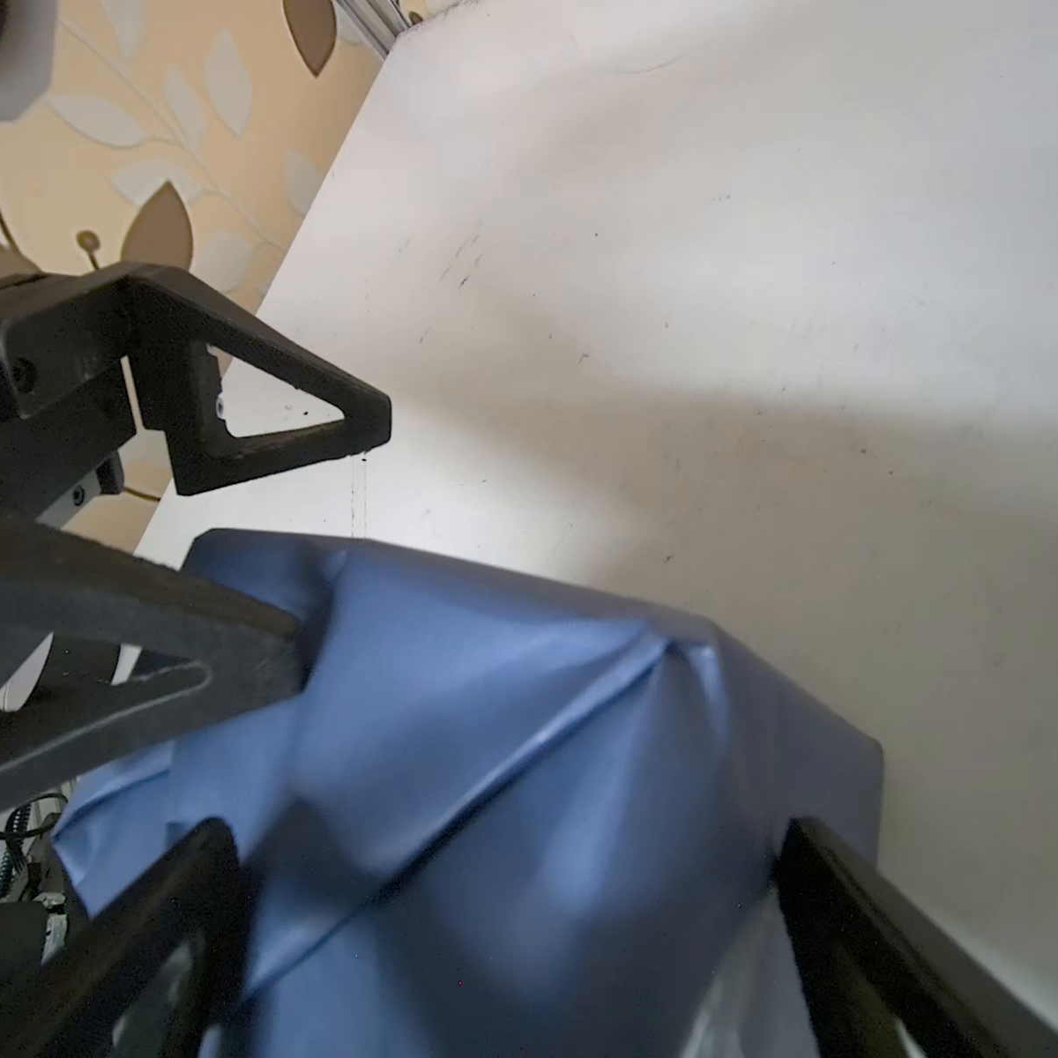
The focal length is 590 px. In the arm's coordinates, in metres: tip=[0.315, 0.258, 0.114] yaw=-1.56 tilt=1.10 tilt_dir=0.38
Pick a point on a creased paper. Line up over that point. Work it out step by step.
Creased paper: at (517, 733)
Where the gripper would land: (506, 851)
Gap right in the picture ≈ 0.012 m
Gap up in the picture ≈ 0.014 m
Picture right, in the arm's axes = (cos(yaw), sin(yaw)) = (cos(-1.56), sin(-1.56)) = (0.011, -1.000)
Picture up, in the arm's axes = (-sin(yaw), cos(yaw)) = (1.000, 0.011)
Move = gap right × picture right + gap up × picture up = 0.012 × (0.011, -1.000) + 0.014 × (1.000, 0.011) = (0.014, -0.012) m
Target = tip + move = (0.315, 0.258) + (0.014, -0.012) = (0.329, 0.246) m
Length of the move = √(0.014² + (-0.012)²) = 0.018 m
Lined up before the move (within 0.02 m)? 0.018 < 0.02, so yes
